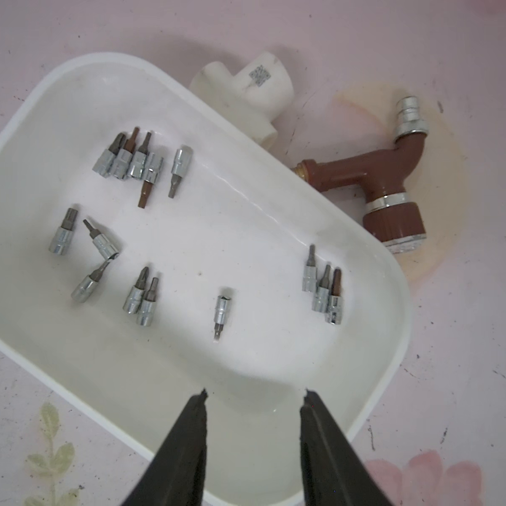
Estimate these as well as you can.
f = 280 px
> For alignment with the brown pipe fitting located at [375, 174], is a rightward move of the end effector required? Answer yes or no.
Yes.
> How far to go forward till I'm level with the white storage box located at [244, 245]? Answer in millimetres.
133 millimetres.
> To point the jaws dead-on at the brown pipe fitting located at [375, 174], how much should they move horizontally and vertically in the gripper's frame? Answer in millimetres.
Right by 87 millimetres, then up by 41 millimetres.
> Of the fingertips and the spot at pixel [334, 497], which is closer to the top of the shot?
The fingertips.
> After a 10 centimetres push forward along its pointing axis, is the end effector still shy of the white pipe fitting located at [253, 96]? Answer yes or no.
Yes.
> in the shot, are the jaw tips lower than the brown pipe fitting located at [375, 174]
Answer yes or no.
Yes.
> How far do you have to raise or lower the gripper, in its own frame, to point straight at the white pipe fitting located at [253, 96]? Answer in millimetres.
Up by 87 millimetres.
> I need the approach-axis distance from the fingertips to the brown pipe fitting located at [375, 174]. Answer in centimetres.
13.9 centimetres.
